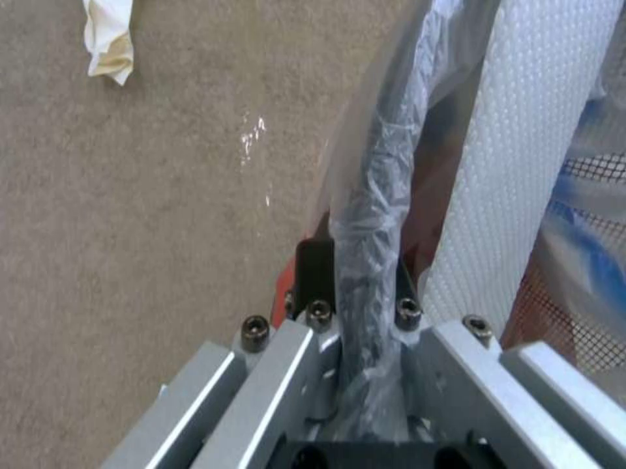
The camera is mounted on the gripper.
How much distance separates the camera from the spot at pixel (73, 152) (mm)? Along the camera's viewing axis, the spot at pixel (73, 152) is 388mm out.
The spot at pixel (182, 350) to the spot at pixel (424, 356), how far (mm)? The actual distance between the spot at pixel (182, 350) and the spot at pixel (424, 356) is close to 331mm.
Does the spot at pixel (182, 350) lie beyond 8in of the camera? yes
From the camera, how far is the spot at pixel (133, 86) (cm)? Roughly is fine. From the viewpoint of this photo, the spot at pixel (133, 86) is 44cm away.
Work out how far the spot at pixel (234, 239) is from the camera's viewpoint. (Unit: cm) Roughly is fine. From where the picture was taken, the spot at pixel (234, 239) is about 41cm away.
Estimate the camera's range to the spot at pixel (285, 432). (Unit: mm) From the lens, the spot at pixel (285, 432) is about 73mm away.
